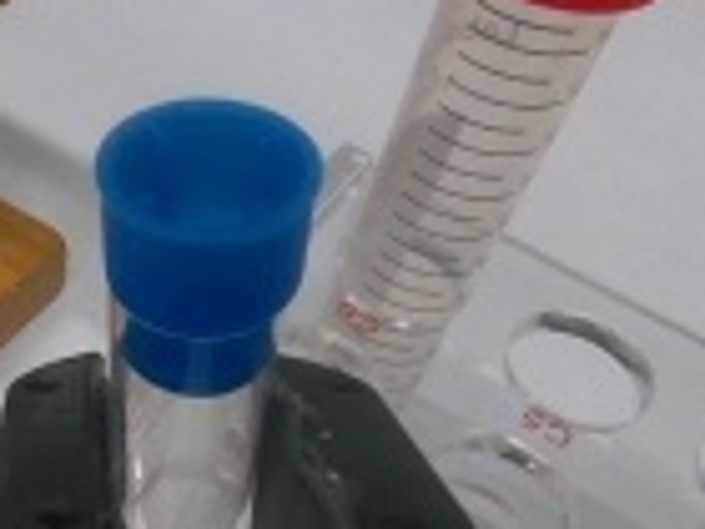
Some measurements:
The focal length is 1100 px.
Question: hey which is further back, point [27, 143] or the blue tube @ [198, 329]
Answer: point [27, 143]

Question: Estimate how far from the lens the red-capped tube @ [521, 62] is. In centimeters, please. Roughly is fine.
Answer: 11

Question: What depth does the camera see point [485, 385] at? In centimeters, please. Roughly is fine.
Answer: 14

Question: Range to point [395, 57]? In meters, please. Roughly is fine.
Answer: 0.31

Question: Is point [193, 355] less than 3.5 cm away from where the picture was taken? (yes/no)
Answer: No.

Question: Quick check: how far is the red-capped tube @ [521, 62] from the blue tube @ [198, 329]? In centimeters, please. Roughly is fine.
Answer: 6

